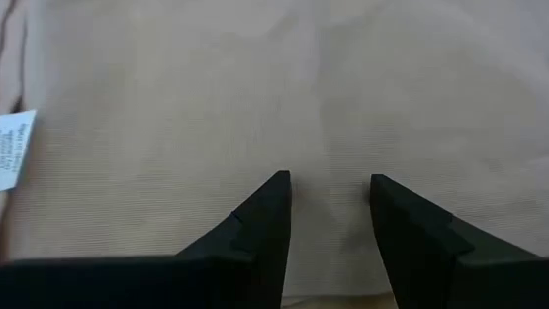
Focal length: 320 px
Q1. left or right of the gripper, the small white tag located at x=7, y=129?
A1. left

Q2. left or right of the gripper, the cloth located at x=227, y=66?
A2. left

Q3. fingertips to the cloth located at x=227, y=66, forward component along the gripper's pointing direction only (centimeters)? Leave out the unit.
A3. 3.1

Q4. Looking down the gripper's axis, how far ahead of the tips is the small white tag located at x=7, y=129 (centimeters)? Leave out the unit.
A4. 1.1

